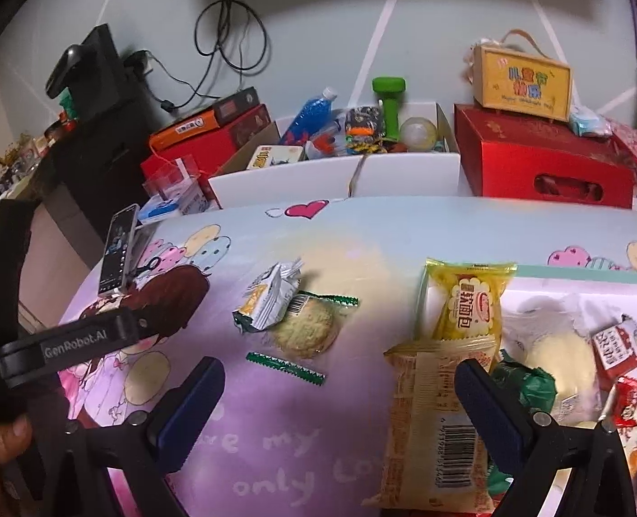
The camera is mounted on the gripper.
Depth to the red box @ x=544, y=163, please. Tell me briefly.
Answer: 11.6 inches, roughly.
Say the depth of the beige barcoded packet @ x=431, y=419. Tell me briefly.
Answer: The beige barcoded packet @ x=431, y=419 sits about 4.1 inches away.
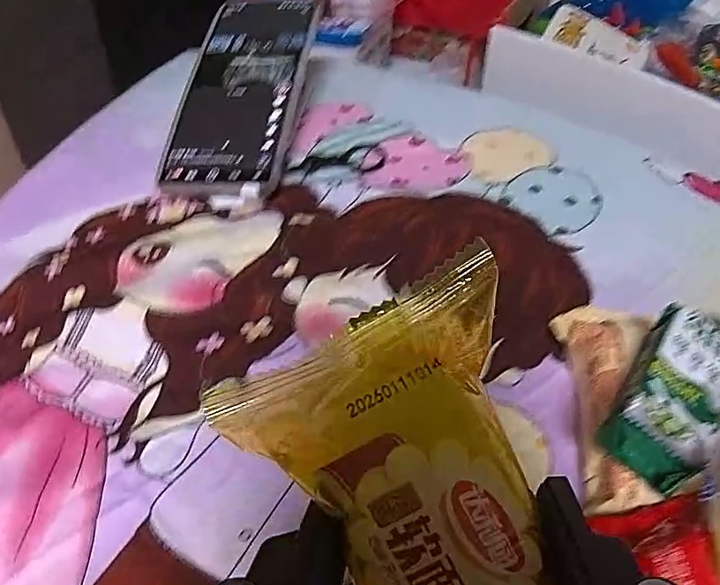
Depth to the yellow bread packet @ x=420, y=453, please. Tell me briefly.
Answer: 3.9 inches, roughly.
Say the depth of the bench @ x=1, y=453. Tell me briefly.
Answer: The bench @ x=1, y=453 sits about 8.2 inches away.
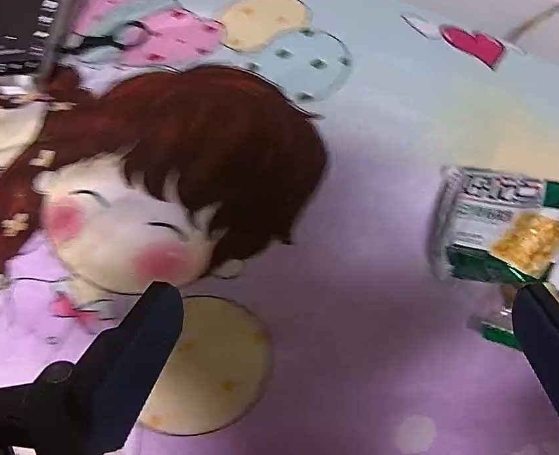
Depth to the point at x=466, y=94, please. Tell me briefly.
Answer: 9.1 inches, roughly.
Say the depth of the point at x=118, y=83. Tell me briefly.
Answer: The point at x=118, y=83 sits about 8.5 inches away.
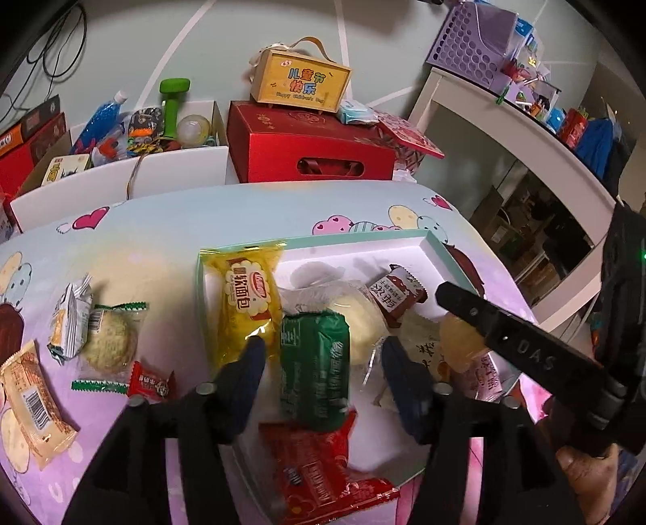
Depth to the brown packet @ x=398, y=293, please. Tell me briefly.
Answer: 9.1 inches, roughly.
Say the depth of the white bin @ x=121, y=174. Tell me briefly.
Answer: The white bin @ x=121, y=174 sits about 9.2 inches away.
